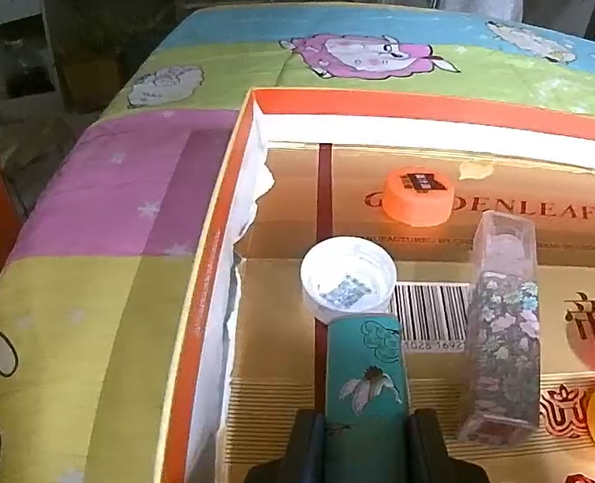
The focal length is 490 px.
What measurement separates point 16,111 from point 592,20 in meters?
2.043

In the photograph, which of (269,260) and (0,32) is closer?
(269,260)

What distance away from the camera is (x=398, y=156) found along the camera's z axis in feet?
0.773

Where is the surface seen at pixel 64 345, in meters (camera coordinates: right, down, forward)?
(-0.083, 0.034, 0.154)

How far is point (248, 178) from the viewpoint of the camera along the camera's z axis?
8.21 inches

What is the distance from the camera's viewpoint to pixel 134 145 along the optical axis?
0.821ft

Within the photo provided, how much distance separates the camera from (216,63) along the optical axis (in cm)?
34.4

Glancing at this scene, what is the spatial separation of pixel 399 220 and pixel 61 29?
1.806m

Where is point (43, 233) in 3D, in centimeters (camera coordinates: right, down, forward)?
(-11.5, -0.7, 19.7)

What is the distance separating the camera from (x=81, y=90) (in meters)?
1.663

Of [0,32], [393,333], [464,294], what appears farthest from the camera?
[0,32]

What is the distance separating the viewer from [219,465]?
0.124m

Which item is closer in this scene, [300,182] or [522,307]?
[522,307]

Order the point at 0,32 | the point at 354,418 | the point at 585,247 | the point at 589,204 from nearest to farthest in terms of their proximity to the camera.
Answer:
the point at 354,418 → the point at 585,247 → the point at 589,204 → the point at 0,32

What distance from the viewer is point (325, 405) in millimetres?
135

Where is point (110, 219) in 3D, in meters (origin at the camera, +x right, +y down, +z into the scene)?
(-0.083, -0.011, 0.203)

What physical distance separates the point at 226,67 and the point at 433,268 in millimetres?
239

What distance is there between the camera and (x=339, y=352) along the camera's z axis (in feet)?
0.442

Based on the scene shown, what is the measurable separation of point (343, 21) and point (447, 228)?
31.5 centimetres

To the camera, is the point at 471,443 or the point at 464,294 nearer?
the point at 471,443

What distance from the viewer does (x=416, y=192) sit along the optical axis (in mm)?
190

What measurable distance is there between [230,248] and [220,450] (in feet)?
0.245

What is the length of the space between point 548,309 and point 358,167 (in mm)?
111
